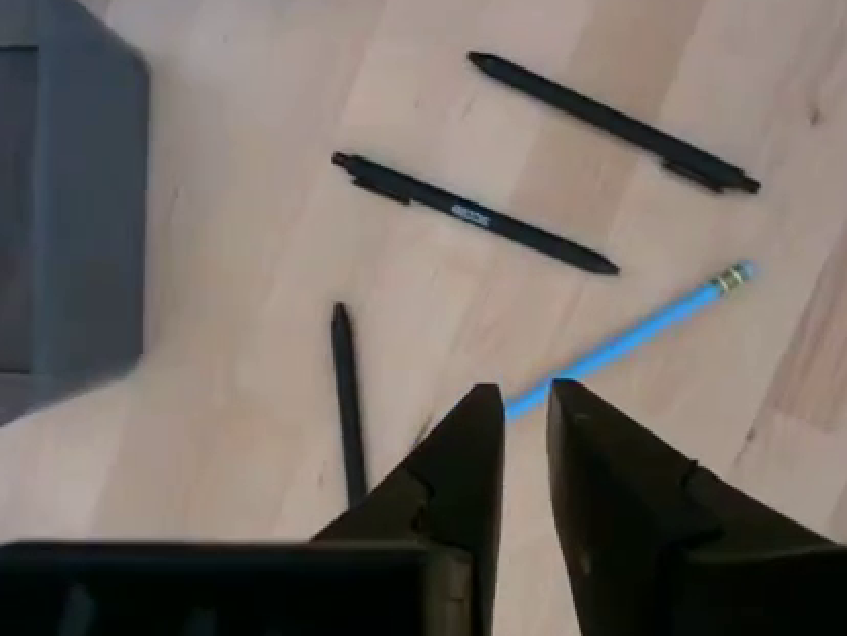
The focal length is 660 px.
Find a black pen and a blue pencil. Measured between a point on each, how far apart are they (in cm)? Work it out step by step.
Black pen: at (375, 176), depth ≈ 31.9 cm
Blue pencil: at (676, 313), depth ≈ 30.0 cm
Gap in the image plane ≈ 15.3 cm
Depth gap = 31.9 - 30.0 = 1.9 cm
Total distance = sqrt(gap in the image plane^2 + depth gap^2) = sqrt(15.3^2 + 1.9^2) = 15.4 cm
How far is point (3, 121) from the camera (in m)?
0.355
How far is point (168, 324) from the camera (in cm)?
34.2
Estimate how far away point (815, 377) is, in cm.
29.4
